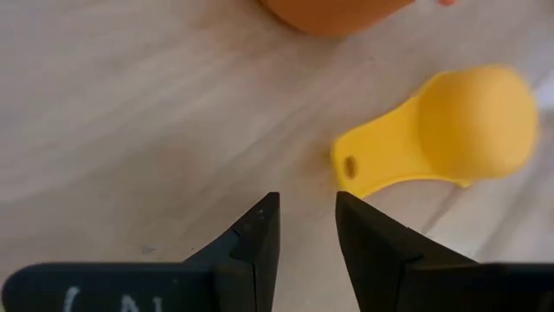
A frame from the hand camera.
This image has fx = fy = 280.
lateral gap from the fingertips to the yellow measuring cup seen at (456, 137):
right: 7.7 centimetres
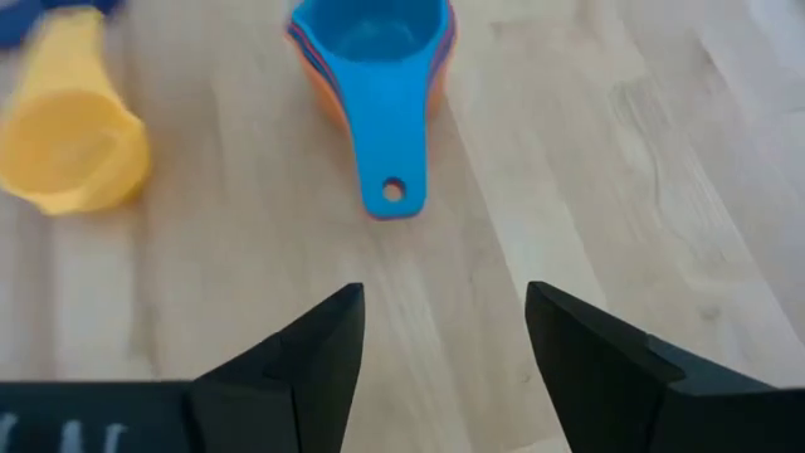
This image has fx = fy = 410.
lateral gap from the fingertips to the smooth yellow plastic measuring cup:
left: 19.4 centimetres
